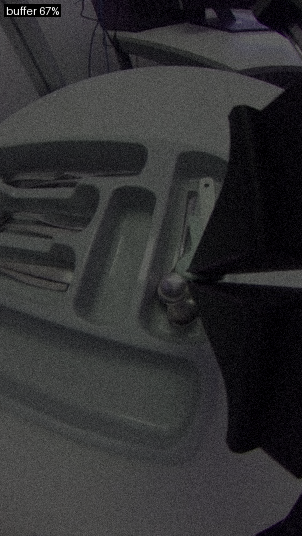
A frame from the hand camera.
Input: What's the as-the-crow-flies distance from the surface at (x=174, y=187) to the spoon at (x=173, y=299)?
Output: 0.107 m
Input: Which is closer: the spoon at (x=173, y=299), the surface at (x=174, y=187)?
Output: The spoon at (x=173, y=299)
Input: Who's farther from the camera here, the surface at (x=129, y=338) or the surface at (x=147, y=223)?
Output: The surface at (x=147, y=223)
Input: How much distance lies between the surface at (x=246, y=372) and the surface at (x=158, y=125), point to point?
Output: 0.350 m
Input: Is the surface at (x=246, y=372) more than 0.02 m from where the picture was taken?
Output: Yes
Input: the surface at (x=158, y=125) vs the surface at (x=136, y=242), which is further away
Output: The surface at (x=158, y=125)
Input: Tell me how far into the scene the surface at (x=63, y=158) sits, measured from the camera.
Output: 0.268 m
